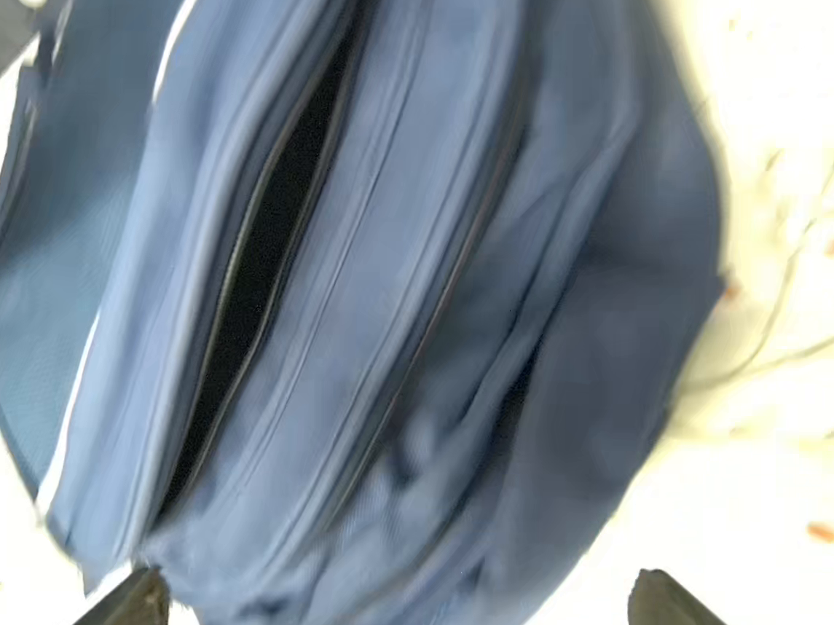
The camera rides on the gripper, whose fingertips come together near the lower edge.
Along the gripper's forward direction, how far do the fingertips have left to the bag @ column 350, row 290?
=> Roughly 5.3 centimeters.
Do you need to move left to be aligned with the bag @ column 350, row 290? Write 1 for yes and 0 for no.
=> 1
